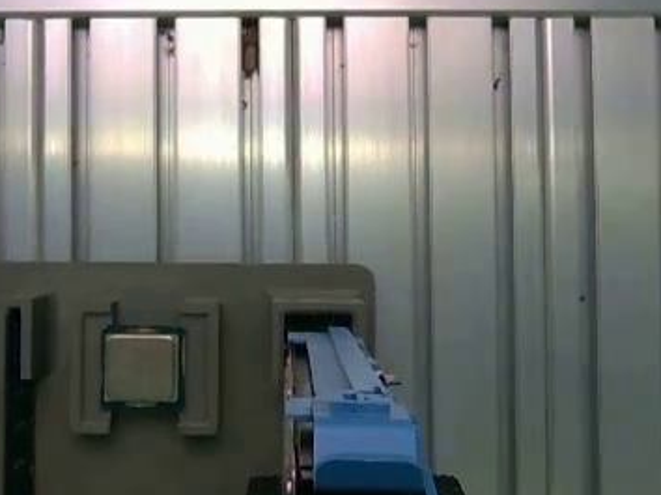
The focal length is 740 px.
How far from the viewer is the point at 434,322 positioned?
355mm

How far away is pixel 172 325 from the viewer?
0.330m

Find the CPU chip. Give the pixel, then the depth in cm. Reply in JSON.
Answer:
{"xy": [140, 370], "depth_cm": 32.5}

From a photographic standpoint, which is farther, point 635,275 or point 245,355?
point 635,275

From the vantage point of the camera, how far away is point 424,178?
35.7 centimetres

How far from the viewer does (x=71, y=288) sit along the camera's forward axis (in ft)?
1.097

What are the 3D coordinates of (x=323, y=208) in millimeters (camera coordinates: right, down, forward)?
(-3, -19, 351)

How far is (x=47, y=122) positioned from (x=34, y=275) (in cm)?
7.2

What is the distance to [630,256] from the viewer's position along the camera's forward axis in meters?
0.362

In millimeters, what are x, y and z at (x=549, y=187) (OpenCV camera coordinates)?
(105, -29, 360)

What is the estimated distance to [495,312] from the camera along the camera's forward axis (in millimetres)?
358

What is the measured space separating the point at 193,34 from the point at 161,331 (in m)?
0.140

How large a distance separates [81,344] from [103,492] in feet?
0.228

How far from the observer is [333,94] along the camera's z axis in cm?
35.4

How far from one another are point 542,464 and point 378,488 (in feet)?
0.863

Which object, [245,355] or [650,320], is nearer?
[245,355]

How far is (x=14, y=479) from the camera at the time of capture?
0.317 metres
